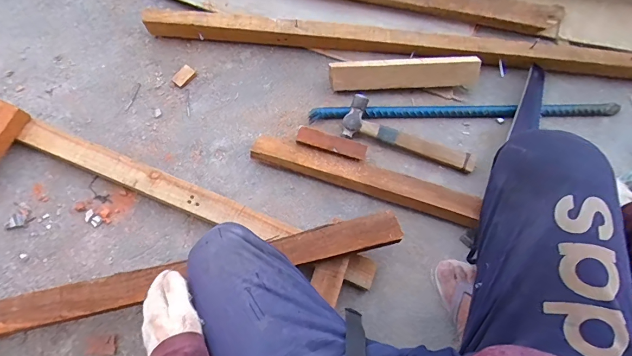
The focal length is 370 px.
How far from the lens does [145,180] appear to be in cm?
75.0

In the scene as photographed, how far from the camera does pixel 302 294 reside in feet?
1.65

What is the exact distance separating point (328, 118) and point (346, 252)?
0.33m

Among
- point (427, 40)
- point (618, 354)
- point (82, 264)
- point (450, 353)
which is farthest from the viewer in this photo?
point (427, 40)

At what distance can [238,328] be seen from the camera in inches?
17.96

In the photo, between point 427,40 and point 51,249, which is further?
point 427,40

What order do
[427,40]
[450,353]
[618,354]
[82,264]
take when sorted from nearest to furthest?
[618,354]
[450,353]
[82,264]
[427,40]

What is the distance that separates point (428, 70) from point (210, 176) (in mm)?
544

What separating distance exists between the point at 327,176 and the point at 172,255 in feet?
1.15

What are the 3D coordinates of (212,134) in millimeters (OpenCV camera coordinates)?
(-232, -97, 836)

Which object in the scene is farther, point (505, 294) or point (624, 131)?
point (624, 131)

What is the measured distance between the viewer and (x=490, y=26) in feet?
3.18

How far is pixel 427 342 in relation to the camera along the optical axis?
705mm

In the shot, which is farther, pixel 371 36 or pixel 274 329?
pixel 371 36

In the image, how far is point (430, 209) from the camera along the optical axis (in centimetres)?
76.6

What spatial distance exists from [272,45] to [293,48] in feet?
0.17

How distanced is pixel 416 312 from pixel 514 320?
0.35 meters

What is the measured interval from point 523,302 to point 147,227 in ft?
2.20

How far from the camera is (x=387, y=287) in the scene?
73.9cm

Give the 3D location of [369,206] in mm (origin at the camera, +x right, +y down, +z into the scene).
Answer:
(112, 60, 792)

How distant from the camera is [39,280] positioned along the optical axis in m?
0.71

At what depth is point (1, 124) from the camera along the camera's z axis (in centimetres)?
73.9

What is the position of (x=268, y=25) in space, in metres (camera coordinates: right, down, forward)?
(-0.110, -0.355, 0.865)
